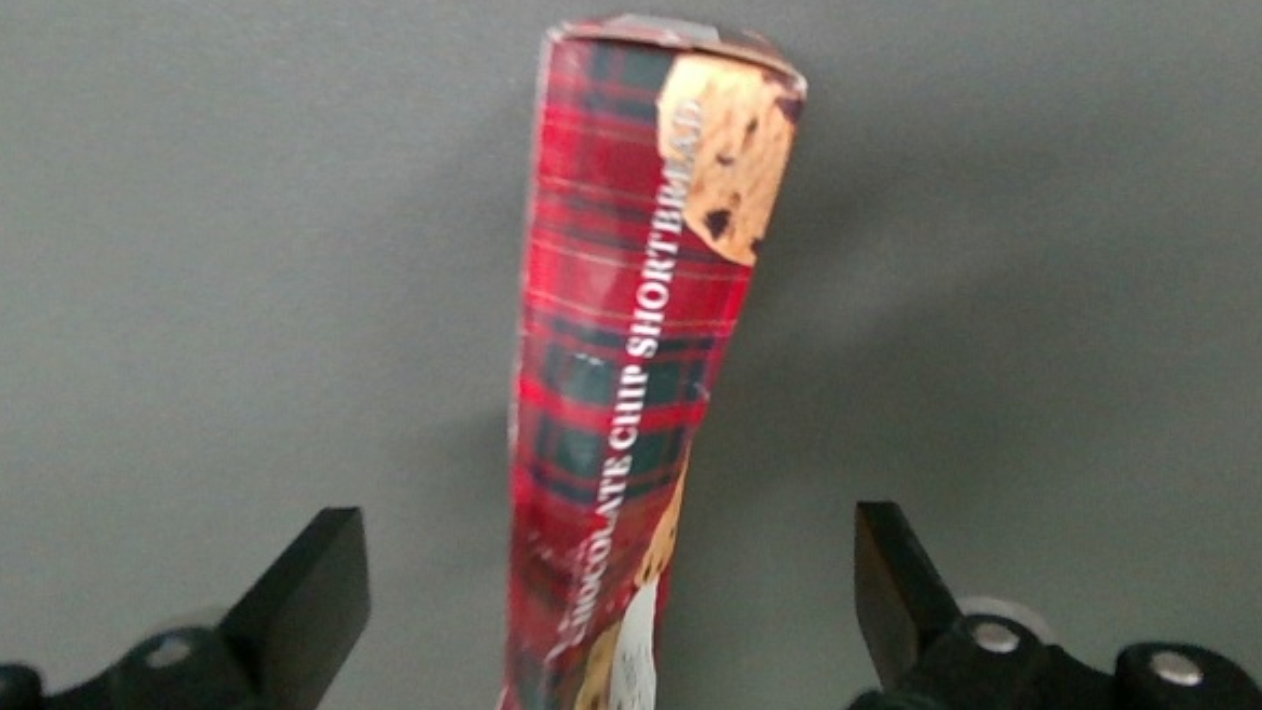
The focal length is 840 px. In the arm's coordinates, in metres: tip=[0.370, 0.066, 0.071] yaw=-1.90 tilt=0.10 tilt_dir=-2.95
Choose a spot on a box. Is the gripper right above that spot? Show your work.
Box: pixel (639, 361)
Where the gripper would land: (604, 508)
Offset right in the picture: about 0.007 m
Offset up in the picture: about 0.039 m
Picture right, in the arm's axes = (cos(yaw), sin(yaw)) = (cos(-1.90), sin(-1.90)) = (-0.323, -0.946)
Picture up, in the arm's axes = (-sin(yaw), cos(yaw)) = (0.946, -0.323)
Move = offset right * picture right + offset up * picture up = 0.007 * (-0.323, -0.946) + 0.039 * (0.946, -0.323) = (0.035, -0.019) m
New position = tip + move = (0.370, 0.066) + (0.035, -0.019) = (0.405, 0.047) m
Length of the move = sqrt(0.035^2 + (-0.019)^2) = 0.040 m
Lined up (within 0.02 m)? 0.040 >= 0.02, so no
